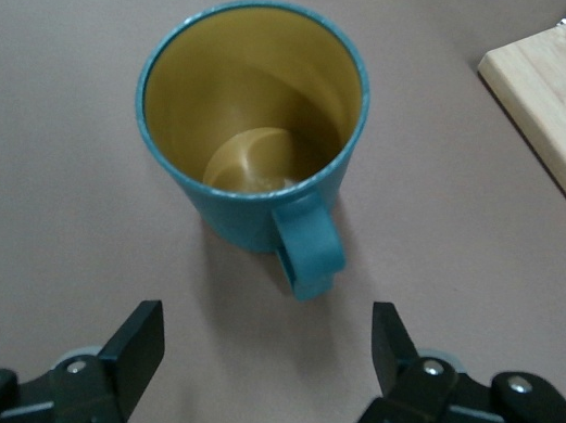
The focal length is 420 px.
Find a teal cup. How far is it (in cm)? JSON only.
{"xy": [252, 97], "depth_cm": 21.9}
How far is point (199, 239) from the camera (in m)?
0.225
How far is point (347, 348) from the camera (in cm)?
20.3
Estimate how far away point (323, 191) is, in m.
0.152
